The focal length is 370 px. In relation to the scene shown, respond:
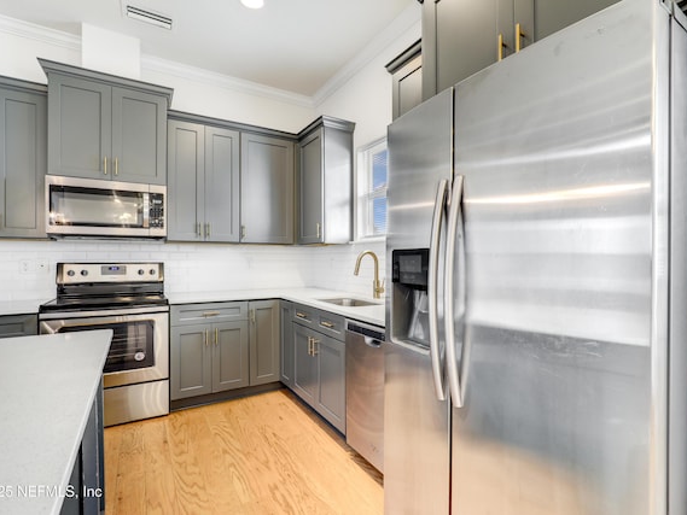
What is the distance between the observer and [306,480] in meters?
2.03

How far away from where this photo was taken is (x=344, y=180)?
11.1 feet

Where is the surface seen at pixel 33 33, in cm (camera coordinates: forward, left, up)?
(299, 244, 177)

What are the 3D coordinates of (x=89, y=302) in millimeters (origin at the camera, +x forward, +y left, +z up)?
(2774, 1856, -327)

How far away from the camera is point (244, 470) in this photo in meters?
2.13

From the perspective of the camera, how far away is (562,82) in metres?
0.90

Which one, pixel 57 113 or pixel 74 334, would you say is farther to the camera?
pixel 57 113

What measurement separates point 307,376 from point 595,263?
7.77ft

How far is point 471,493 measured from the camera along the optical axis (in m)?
1.13

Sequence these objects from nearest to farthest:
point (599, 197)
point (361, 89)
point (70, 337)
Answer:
point (599, 197)
point (70, 337)
point (361, 89)

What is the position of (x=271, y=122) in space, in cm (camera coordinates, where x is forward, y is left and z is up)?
(399, 77, 145)

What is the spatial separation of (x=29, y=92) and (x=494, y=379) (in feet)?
11.6

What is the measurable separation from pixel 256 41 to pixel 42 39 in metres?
1.68

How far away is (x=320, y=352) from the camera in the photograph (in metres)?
2.63

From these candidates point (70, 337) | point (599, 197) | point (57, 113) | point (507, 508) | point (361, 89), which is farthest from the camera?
point (361, 89)

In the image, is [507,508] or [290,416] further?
[290,416]

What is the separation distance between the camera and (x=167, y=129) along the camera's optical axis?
3115 mm

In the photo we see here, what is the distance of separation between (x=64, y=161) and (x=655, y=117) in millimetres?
3321

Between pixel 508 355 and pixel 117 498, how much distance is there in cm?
205

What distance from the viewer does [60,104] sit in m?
2.69

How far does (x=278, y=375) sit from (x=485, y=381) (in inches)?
101

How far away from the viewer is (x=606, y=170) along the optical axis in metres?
0.81

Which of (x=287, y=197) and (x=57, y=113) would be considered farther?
(x=287, y=197)
